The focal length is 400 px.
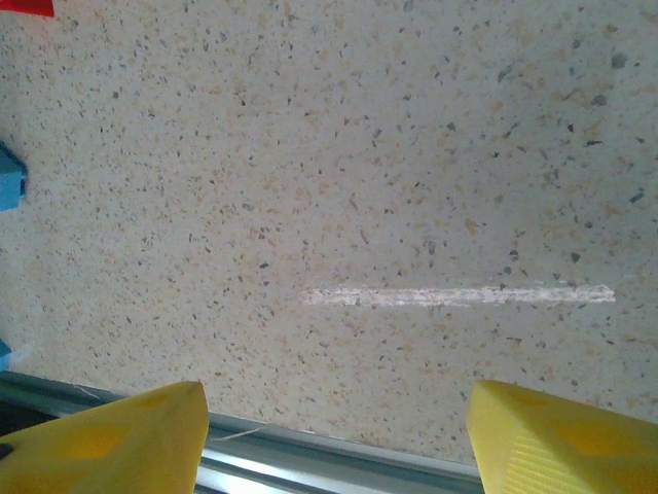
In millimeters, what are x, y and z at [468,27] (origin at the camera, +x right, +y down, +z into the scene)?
(42, -68, 121)

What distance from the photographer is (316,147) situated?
15.7 centimetres

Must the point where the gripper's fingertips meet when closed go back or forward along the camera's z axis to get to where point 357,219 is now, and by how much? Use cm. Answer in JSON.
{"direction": "forward", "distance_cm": 6.7}

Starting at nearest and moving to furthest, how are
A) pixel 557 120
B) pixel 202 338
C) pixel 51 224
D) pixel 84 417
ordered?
pixel 84 417
pixel 557 120
pixel 202 338
pixel 51 224

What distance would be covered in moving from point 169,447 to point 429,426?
136 mm

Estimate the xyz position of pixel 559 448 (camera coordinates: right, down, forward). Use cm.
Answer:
(3.5, 3.0, 6.1)

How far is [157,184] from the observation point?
203 mm

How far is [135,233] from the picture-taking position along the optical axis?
22.4cm

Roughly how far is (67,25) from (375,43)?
0.159 m

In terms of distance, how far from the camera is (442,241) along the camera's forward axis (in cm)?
14.7

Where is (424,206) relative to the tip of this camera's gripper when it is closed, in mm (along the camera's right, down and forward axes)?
(33, -51, 53)

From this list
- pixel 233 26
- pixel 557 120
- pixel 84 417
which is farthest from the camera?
pixel 233 26

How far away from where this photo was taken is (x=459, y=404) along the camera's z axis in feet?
0.552

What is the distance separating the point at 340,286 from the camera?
174mm

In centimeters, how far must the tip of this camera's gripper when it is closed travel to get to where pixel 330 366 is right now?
10.2

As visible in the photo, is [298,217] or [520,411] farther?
[298,217]

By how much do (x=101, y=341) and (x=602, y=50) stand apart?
1.036ft

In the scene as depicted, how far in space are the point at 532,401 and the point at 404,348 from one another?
9.5 cm

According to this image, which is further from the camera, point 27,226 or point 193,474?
point 27,226

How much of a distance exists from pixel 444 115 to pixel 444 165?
1.6cm

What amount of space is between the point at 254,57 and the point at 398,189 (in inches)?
3.00

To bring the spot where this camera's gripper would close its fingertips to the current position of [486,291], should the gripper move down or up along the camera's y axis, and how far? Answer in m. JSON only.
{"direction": "up", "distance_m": 0.020}

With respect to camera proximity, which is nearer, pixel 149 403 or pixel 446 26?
pixel 149 403

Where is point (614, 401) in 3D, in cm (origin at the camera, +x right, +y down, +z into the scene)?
(9.9, 5.3, 13.9)

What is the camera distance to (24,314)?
1.055 ft

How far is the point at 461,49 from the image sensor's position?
0.124 meters

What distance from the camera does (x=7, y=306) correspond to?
12.99 inches
